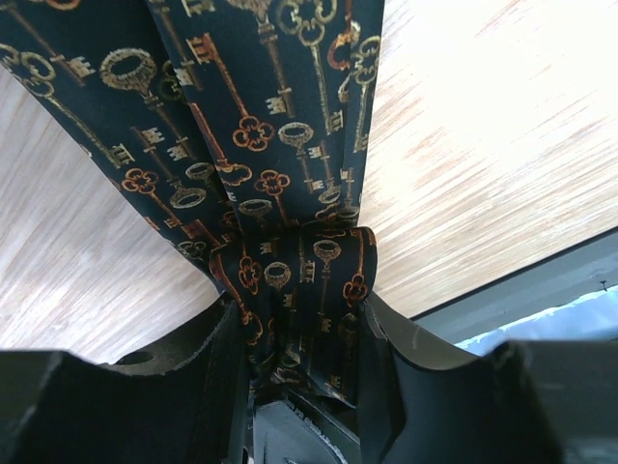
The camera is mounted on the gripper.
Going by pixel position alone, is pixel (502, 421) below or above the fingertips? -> Below.
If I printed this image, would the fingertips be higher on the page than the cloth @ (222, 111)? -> No.
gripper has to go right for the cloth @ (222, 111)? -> No.
